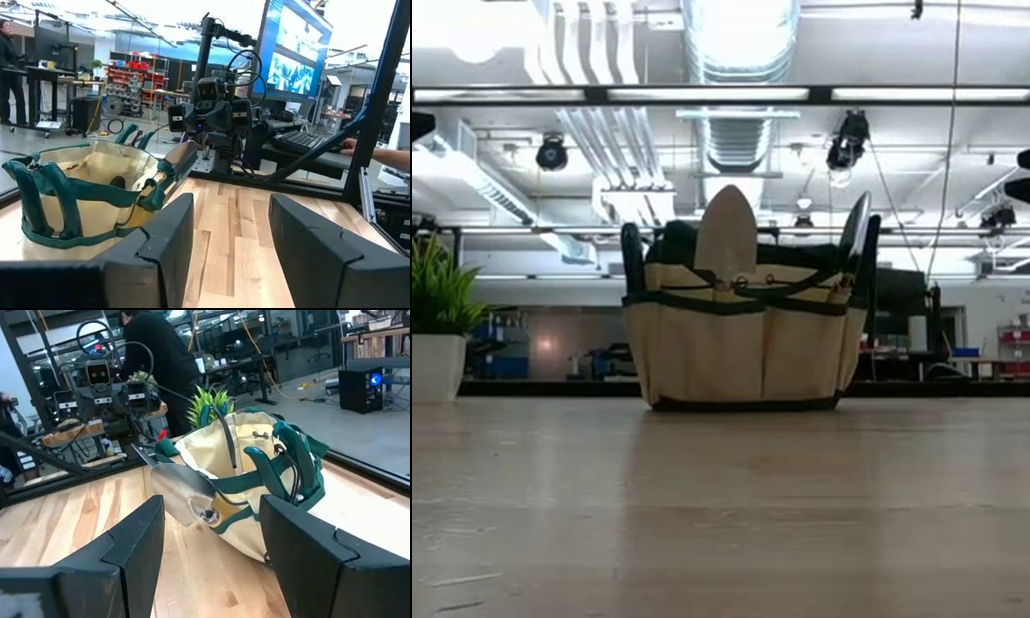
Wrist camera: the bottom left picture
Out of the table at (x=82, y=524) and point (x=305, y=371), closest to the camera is the table at (x=82, y=524).
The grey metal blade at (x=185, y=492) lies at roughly 233 millimetres from the camera.
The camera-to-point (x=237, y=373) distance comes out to 4743 millimetres.
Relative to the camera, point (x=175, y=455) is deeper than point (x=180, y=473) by 119 millimetres.
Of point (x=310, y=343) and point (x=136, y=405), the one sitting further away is point (x=310, y=343).
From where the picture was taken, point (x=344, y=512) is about 388 millimetres away.
